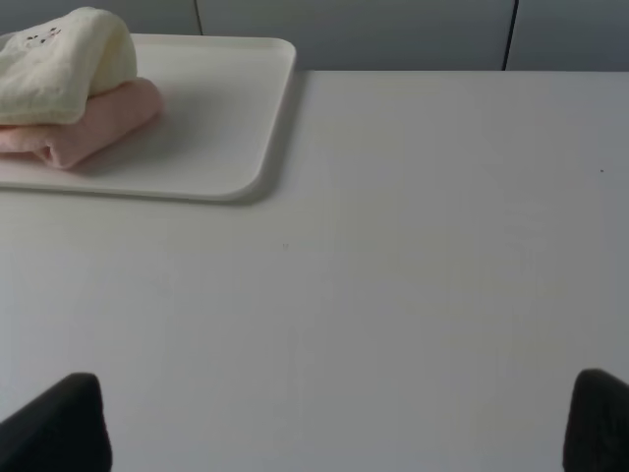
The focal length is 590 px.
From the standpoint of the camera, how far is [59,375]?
41.6cm

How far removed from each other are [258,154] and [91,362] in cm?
24.3

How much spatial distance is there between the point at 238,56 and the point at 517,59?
0.32 metres

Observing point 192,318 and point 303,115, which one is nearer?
point 192,318

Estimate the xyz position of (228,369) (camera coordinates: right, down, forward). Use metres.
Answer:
(-0.058, 0.089, 0.412)

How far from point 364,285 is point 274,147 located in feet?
0.61

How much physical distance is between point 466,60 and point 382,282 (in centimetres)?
36.0

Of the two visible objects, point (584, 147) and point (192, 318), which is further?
point (584, 147)

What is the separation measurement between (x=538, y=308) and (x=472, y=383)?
83 mm

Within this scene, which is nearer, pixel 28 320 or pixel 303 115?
pixel 28 320

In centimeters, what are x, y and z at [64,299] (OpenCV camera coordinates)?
(-19.1, 4.5, 46.0)

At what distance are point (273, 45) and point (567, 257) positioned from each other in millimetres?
400

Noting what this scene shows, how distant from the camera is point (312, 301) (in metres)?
0.45

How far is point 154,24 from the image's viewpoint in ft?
2.39

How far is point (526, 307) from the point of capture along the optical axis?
0.44 metres

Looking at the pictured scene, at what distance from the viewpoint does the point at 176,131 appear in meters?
0.59

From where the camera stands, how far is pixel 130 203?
20.84 inches

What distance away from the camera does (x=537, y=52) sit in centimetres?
67.5

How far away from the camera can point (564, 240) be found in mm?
476

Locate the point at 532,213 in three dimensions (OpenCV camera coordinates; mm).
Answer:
(184, -22, 497)

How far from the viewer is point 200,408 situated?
39.3 cm
